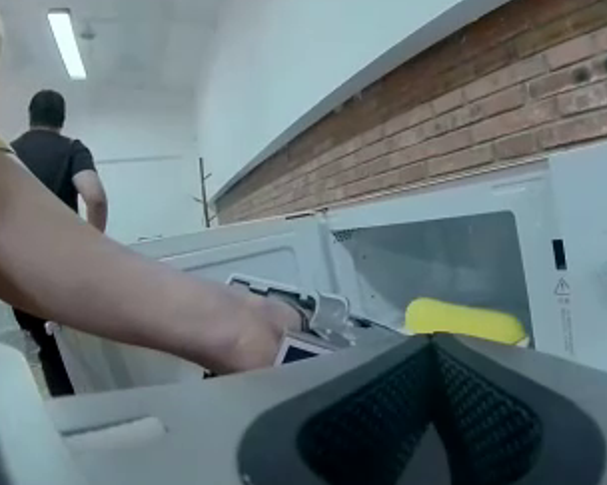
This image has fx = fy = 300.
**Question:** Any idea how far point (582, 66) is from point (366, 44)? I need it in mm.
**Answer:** 630 mm.

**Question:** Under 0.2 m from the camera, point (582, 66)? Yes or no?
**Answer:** No.

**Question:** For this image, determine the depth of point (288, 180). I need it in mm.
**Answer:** 1858 mm.

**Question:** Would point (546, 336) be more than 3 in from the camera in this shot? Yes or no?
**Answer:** Yes.

